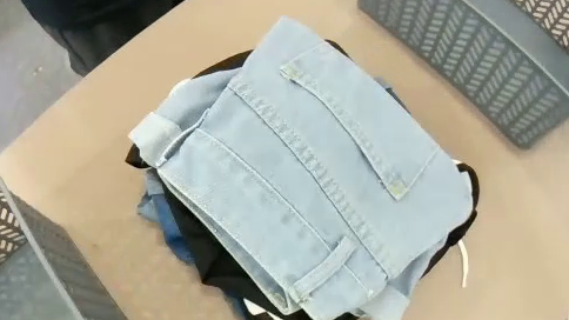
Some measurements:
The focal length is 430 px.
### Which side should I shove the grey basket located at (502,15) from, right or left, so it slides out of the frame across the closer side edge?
left

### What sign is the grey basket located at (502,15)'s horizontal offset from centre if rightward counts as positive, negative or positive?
positive

